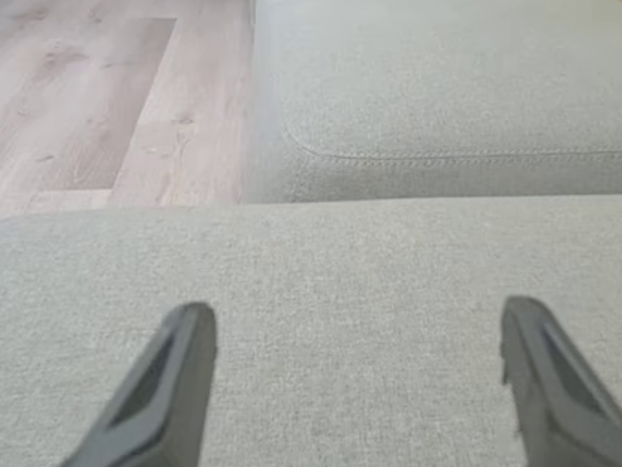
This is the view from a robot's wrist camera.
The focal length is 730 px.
How far off is the point at (124, 162) from whoever took this picture? No need to be exact. -> Approx. 1442mm.
camera to the point at (181, 365) distance pls
No need to be exact. -> Approx. 91mm.
Of the point at (253, 277) and the point at (455, 56), which lies nearer to the camera? -> The point at (253, 277).
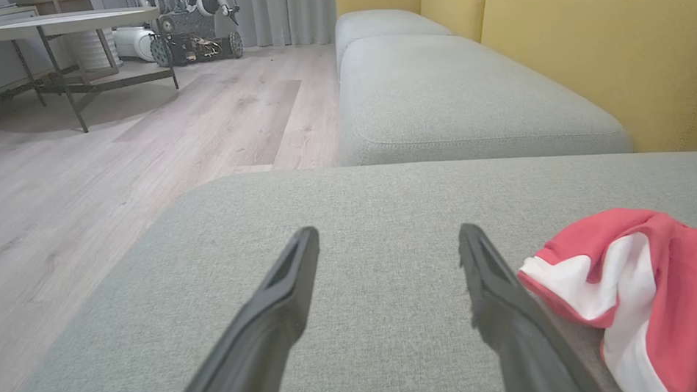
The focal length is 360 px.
How far off is the point at (279, 343) from whoever took this picture? No need to be exact. -> Approx. 78mm.
camera to the point at (233, 105) distance pls
No need to be exact. -> Approx. 2012mm.
Of the point at (349, 53) and the point at (526, 112), which lies nearer to the camera? -> The point at (526, 112).
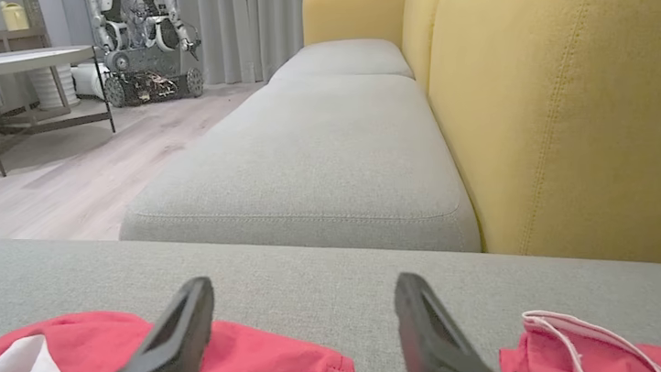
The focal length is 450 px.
How far off is the point at (424, 110) from whoever took this picture? No need to be exact. -> Approx. 1167mm.
camera to the point at (509, 26) distance pls
No need to be exact. -> Approx. 667mm.
Of the point at (146, 57) and the point at (324, 72), which lies nearer to the camera? -> The point at (324, 72).
